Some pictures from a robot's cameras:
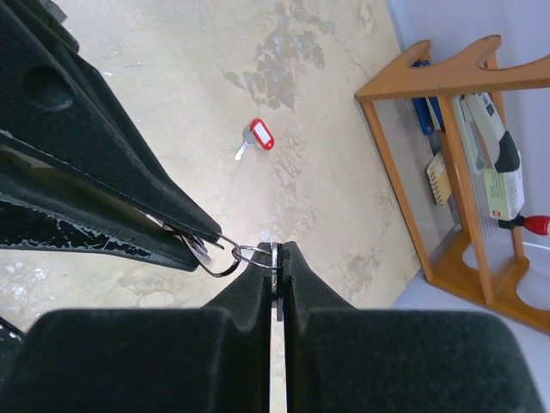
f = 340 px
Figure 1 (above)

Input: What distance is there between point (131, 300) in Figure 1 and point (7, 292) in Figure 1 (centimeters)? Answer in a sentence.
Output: They're about 12.5 cm apart.
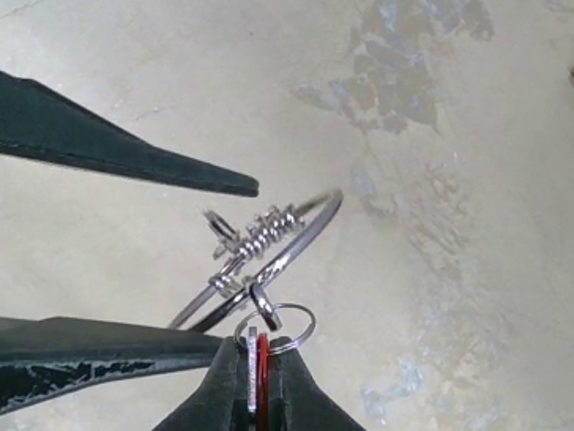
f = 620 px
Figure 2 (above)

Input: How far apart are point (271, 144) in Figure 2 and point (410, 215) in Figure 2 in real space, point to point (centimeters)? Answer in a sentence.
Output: I get 12.5 cm.
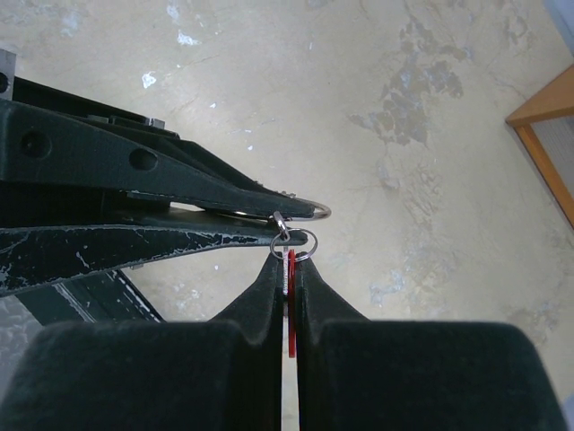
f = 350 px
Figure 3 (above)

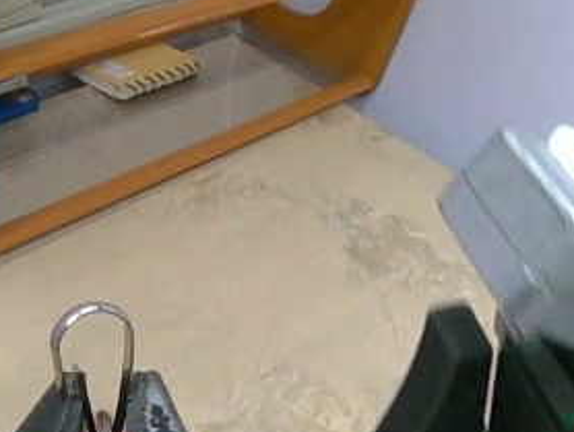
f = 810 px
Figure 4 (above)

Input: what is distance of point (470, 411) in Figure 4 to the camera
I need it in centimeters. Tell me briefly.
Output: 21.7 cm or so.
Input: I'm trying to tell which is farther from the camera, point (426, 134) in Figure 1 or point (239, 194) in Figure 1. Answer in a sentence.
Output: I'd go with point (426, 134) in Figure 1.
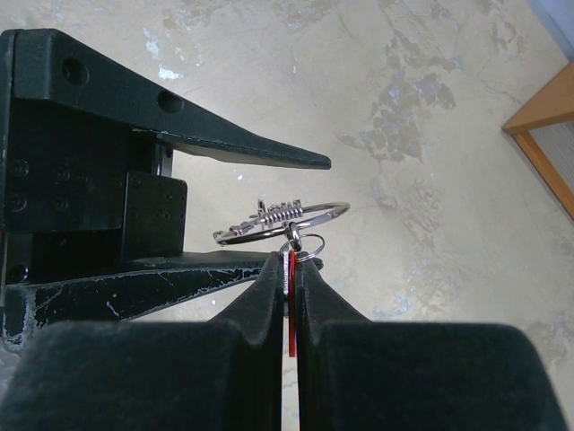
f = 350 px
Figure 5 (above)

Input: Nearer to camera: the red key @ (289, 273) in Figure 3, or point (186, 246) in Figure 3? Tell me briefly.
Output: The red key @ (289, 273) in Figure 3, I think.
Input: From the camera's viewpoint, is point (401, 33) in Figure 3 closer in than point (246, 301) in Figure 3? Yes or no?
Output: No
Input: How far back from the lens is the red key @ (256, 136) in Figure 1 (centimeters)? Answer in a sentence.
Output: The camera is 47.6 cm from the red key @ (256, 136) in Figure 1.
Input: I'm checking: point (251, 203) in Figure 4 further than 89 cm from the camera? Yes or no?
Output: No
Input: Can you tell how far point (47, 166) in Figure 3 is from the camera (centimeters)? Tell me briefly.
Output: About 10.5 cm.
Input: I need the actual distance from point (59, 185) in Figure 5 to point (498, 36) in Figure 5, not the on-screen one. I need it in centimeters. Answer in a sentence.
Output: I'd say 58.3 cm.
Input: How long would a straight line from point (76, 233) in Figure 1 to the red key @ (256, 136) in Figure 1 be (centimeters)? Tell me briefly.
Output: Straight line: 40.4 cm.
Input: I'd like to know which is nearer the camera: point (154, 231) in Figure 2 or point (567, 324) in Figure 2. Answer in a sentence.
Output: Point (154, 231) in Figure 2 is nearer the lens.
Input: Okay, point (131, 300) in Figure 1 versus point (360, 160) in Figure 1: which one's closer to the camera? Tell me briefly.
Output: Point (131, 300) in Figure 1.
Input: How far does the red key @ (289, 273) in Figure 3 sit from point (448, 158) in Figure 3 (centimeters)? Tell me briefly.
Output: 46.5 cm
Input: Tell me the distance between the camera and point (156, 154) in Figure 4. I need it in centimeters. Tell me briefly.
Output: About 67.2 cm from the camera.
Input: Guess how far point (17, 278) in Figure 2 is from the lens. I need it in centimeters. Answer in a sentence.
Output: It's roughly 43.2 cm from the lens.
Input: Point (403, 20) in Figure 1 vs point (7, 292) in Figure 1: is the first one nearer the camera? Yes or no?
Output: No
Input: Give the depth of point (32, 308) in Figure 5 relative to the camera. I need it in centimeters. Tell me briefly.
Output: Around 10.5 cm.
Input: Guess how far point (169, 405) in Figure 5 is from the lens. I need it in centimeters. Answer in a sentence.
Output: I'd estimate 3.0 cm.
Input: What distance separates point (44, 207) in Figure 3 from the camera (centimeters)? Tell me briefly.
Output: 11.9 cm or so.
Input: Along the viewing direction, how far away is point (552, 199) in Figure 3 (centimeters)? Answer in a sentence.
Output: It's roughly 53.7 cm from the lens.
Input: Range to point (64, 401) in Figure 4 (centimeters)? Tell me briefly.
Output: Somewhere near 11.7 cm.
